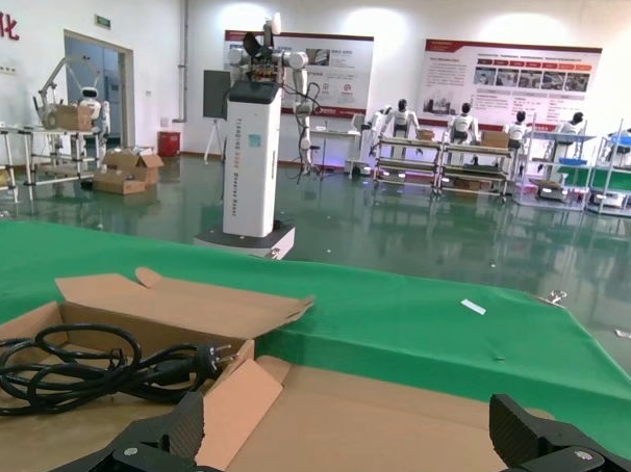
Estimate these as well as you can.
1. Point 538,185 — depth? Round it.
~562cm.
2. Point 158,113 — depth? Round it.
~660cm.
3. Point 24,227 — depth? Round it.
~90cm.
4. Point 76,171 — depth? Round it.
~491cm.
5. Point 397,45 — depth? Round it.
~608cm.
6. Point 215,119 — depth? Round it.
~667cm.
7. What is the depth value of point 390,219? Round it.
~434cm.
